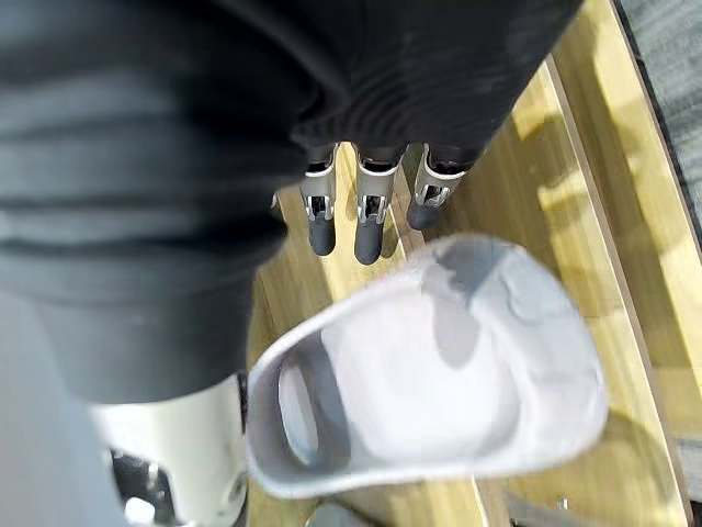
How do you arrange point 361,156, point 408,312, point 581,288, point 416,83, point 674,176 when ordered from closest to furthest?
1. point 416,83
2. point 361,156
3. point 408,312
4. point 581,288
5. point 674,176

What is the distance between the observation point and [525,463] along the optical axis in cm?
11.7

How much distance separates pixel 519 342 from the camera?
12.0cm

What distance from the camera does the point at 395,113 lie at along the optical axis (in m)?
0.07

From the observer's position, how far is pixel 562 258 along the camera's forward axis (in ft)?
0.81

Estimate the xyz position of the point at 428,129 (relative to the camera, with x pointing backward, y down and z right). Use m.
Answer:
(-0.073, -0.032, 0.019)

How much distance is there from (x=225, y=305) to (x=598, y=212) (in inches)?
10.57

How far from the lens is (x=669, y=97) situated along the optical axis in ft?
1.22

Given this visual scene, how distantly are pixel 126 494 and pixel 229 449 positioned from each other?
1.7cm

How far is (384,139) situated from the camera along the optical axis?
77 mm

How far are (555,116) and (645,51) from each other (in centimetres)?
29.1

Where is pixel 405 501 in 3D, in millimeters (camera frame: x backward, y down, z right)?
(-197, 135, 38)

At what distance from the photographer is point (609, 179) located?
14.09 inches

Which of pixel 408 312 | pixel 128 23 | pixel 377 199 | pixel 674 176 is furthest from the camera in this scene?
pixel 674 176

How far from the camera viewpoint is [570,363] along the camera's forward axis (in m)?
0.12

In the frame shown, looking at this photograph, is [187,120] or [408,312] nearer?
[187,120]

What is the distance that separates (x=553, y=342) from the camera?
0.401 ft

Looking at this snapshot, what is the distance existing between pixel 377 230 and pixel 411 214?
0.056ft

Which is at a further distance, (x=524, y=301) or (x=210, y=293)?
(x=524, y=301)

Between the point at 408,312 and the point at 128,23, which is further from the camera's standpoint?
the point at 408,312

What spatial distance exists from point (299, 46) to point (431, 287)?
0.11m

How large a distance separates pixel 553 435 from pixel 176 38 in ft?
0.47

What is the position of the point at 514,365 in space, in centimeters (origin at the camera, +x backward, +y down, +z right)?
(-11.8, 3.2, 6.1)
